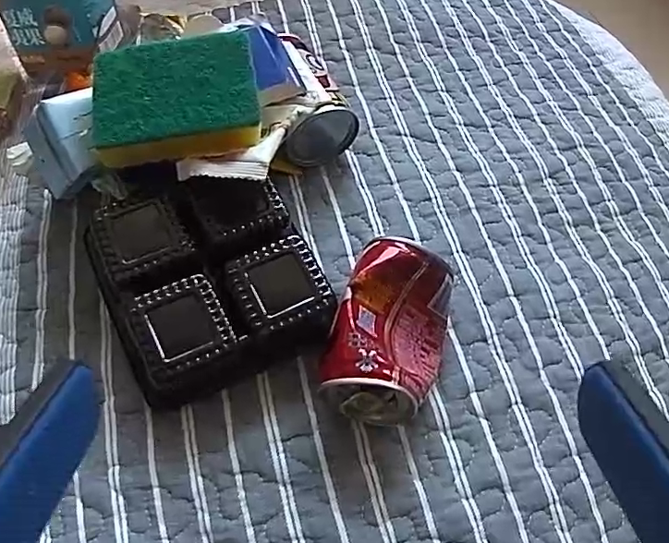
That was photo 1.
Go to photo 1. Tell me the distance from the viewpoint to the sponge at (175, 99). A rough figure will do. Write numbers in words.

two hundred sixty-eight millimetres

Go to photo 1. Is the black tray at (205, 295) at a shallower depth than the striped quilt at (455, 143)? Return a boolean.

true

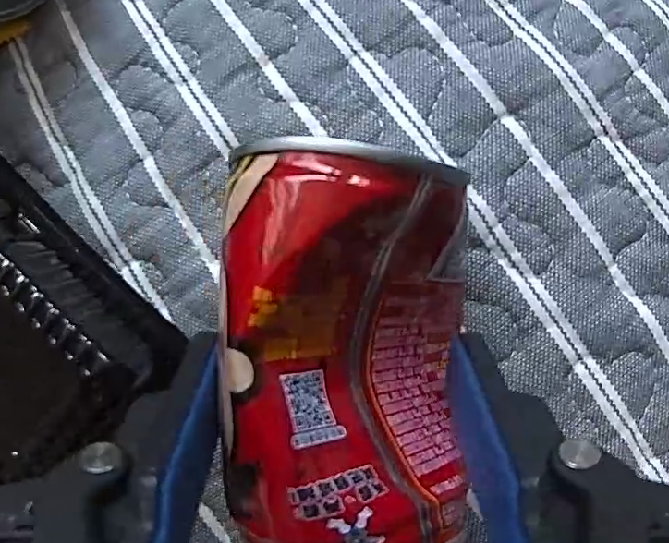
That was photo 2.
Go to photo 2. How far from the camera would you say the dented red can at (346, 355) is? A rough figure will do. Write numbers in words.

one hundred millimetres

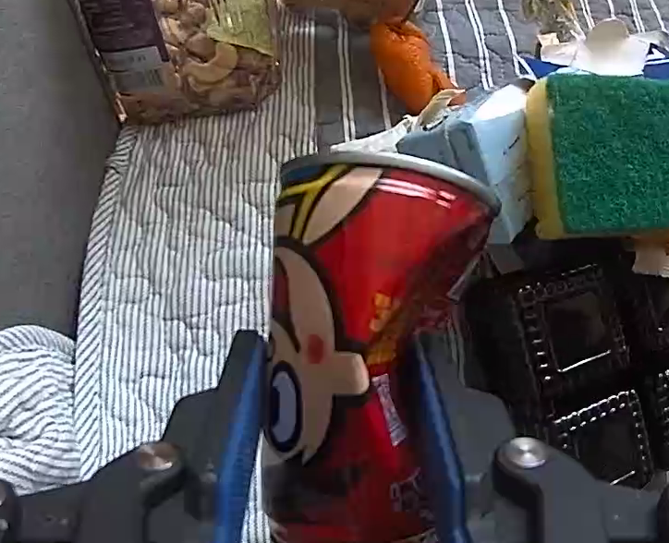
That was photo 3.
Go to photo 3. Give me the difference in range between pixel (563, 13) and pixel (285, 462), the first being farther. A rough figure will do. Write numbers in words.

one hundred thirty-seven millimetres

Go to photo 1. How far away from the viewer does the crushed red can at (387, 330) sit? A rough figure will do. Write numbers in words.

two hundred seventy-eight millimetres

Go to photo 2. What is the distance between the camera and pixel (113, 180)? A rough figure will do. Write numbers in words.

one hundred fifty-three millimetres

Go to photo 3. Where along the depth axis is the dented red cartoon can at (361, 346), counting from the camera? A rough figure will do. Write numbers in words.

one hundred one millimetres

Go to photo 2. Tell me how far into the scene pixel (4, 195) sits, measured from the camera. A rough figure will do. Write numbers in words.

one hundred twenty-six millimetres

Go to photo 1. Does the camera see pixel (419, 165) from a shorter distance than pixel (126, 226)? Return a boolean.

false

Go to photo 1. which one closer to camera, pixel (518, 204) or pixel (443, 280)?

pixel (443, 280)

